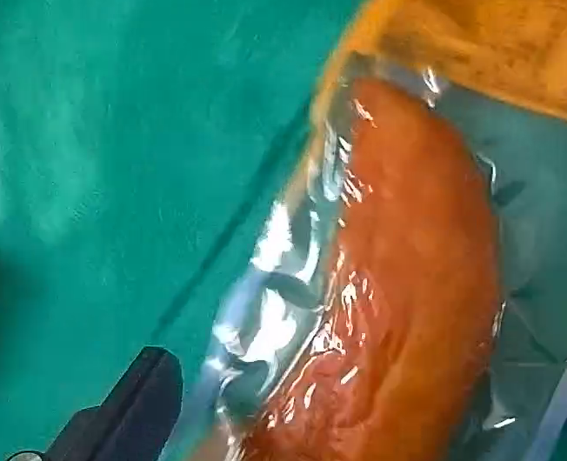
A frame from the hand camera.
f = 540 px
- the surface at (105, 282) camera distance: 0.137 meters.
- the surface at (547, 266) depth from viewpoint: 0.099 meters.
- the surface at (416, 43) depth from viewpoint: 0.119 meters.
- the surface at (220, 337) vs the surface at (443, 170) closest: The surface at (443, 170).
